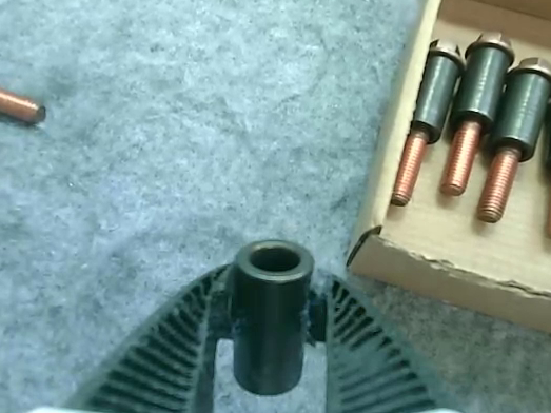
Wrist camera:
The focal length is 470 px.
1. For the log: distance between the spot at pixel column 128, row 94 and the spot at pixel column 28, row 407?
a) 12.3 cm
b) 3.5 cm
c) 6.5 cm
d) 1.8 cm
a) 12.3 cm
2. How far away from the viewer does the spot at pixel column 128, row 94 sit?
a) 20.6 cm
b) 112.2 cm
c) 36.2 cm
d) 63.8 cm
a) 20.6 cm
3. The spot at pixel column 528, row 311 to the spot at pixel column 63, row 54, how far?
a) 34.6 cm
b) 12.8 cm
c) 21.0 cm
c) 21.0 cm
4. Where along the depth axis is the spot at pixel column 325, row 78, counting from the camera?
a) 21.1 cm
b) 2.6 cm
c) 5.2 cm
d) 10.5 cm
a) 21.1 cm
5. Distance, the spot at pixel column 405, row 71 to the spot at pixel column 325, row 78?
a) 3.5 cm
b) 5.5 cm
b) 5.5 cm
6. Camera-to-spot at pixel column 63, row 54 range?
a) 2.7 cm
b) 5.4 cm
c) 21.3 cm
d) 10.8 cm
c) 21.3 cm
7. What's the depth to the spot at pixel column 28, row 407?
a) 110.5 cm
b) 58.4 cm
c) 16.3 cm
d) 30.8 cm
c) 16.3 cm
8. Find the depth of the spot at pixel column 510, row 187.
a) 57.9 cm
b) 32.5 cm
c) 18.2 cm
c) 18.2 cm
